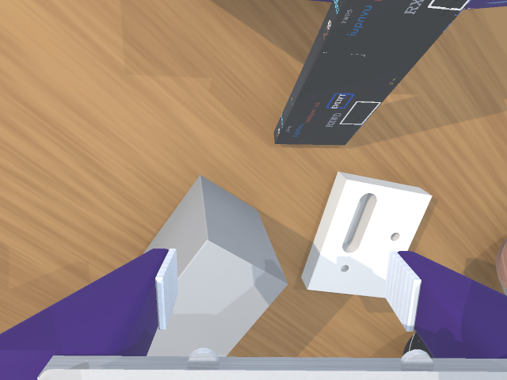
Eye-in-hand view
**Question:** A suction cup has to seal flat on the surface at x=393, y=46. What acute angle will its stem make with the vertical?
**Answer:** ~47°.

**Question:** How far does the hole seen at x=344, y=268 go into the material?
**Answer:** ~3 millimetres.

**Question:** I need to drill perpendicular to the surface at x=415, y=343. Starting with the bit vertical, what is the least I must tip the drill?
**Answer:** ~56°.

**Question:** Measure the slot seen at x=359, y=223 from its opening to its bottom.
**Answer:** ~12 millimetres.

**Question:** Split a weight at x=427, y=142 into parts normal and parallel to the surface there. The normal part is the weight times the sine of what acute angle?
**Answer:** ~90°.

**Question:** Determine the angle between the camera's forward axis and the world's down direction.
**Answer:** ~25°.

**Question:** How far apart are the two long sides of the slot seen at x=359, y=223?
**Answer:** ~12 millimetres.

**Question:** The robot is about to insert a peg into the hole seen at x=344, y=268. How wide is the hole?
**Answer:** ~5 millimetres.

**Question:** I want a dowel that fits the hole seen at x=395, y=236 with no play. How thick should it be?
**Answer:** ~6 millimetres.

